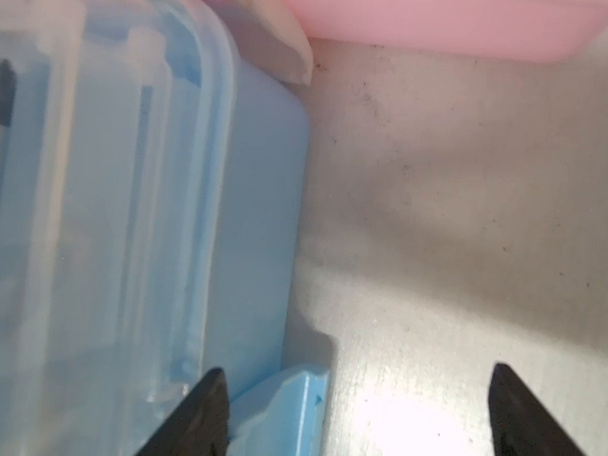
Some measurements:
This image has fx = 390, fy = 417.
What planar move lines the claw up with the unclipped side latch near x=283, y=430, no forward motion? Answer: 0.022 m left and 0.053 m down
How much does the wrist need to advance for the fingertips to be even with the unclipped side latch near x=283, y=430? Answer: 0.024 m
